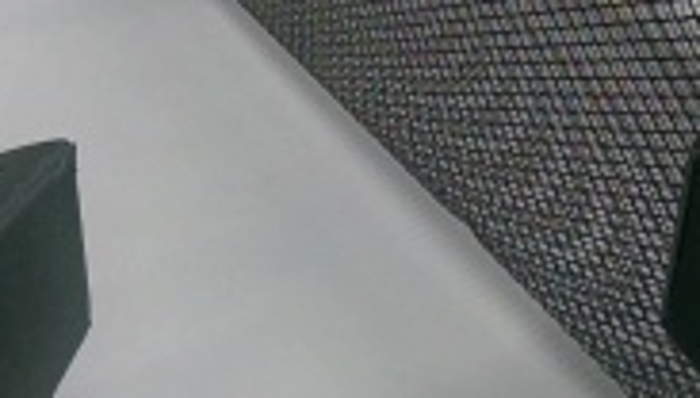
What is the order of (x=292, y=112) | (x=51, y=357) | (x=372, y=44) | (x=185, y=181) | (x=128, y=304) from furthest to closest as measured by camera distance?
(x=372, y=44) > (x=292, y=112) > (x=185, y=181) > (x=128, y=304) > (x=51, y=357)

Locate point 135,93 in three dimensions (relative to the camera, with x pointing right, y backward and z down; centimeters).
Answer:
(-7.0, -26.8, -3.4)

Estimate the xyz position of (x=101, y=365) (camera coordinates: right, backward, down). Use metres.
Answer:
(-0.057, -0.187, 0.038)

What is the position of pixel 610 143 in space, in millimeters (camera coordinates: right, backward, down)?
(87, -283, -19)

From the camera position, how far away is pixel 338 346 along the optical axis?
0.664ft

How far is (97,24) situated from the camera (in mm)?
297

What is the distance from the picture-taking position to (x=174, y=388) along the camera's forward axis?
185 millimetres

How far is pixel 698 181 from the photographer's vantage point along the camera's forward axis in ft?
0.334

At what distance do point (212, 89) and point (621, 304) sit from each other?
14.5 centimetres

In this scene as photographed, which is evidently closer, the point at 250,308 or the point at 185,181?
the point at 250,308

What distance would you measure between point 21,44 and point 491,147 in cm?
16.2

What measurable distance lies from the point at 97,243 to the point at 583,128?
0.166 meters

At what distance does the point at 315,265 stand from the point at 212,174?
46 millimetres

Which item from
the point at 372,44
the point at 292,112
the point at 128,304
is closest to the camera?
the point at 128,304

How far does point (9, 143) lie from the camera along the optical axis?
24.0cm

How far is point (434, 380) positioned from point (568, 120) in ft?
0.419

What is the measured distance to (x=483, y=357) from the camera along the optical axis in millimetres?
206

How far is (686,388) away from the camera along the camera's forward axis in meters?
0.204

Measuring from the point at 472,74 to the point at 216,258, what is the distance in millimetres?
131

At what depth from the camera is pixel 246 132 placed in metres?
0.262

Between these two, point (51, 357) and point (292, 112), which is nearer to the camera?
point (51, 357)

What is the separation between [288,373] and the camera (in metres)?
0.193
